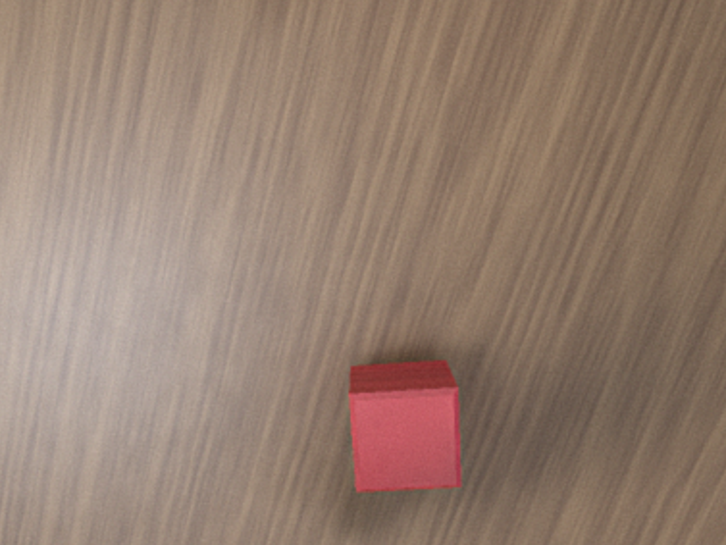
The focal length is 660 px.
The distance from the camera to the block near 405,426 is 6.5 inches.
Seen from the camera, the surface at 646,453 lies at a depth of 7.7 inches.
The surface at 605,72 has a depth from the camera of 7.1 inches.
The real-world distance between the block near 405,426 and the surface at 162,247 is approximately 3.3 inches.
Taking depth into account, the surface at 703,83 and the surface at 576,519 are 5.0 inches apart.
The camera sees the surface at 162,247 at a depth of 7.3 inches.
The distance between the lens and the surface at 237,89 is 7.1 inches.
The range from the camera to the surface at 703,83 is 7.1 inches.
